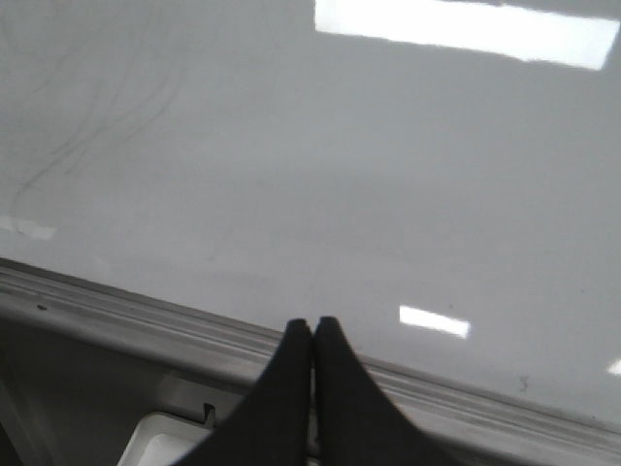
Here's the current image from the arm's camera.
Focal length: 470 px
Q1. In the actual world, point (x=464, y=335) is how far from point (x=601, y=83) in inches?
A1. Around 3.7 in.

Q2. How far back from the lens is point (x=499, y=161) in inches?
A2. Around 6.3 in.

Q3. What's the as-the-crow-flies distance from point (x=15, y=109) to point (x=511, y=255) in inches?
A3. Around 7.4 in.

Q4. Judge whether point (x=601, y=83) lies more than 10 in away from the camera.
A4. No.

